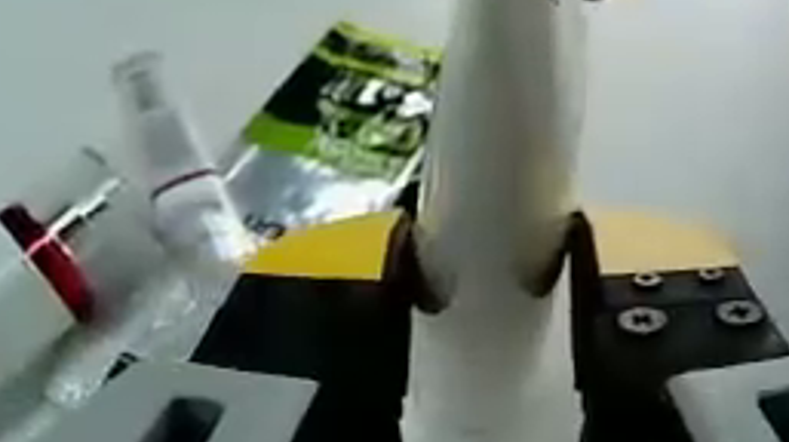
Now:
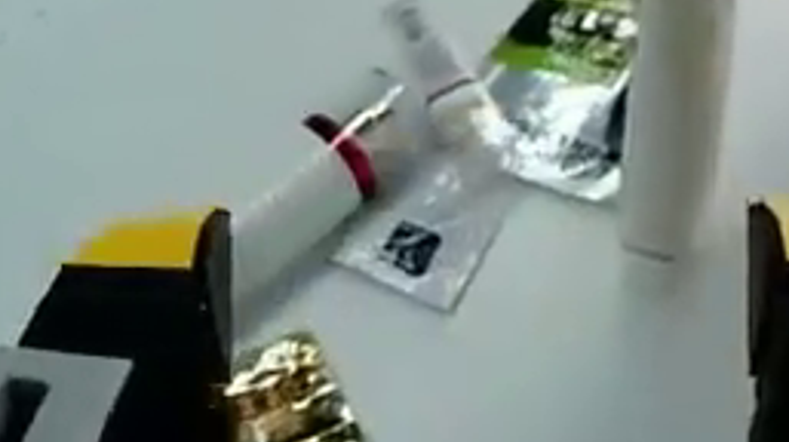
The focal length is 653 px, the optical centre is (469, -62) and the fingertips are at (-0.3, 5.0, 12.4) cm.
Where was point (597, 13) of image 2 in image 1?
[379, 85]
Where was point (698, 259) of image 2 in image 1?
[531, 413]
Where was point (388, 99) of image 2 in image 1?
[102, 193]
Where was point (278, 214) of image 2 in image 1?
out of view
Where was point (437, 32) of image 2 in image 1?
[174, 103]
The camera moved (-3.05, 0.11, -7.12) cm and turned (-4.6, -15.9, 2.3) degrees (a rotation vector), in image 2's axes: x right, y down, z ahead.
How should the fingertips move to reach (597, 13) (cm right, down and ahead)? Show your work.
In image 1: (379, 85)
Lens distortion: too large to triangulate
Depth ≈ 37.4 cm
Right of the camera ≈ 7.5 cm
Down from the camera ≈ 4.4 cm
From the fingertips = (right, down, depth) - fingertips = (7.5, 4.4, 37.4) - (-0.3, 5.0, 12.4) = (7.8, -0.6, 25.0) cm
Between the fingers? no
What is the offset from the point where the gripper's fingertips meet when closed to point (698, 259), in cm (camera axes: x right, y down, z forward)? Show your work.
In image 1: (531, 413)
Lens distortion: too large to triangulate
Depth ≈ 23.4 cm
Right of the camera ≈ 9.5 cm
Down from the camera ≈ 13.3 cm
From the fingertips = (right, down, depth) - fingertips = (9.5, 13.3, 23.4) - (-0.3, 5.0, 12.4) = (9.8, 8.3, 11.0) cm
Between the fingers? no
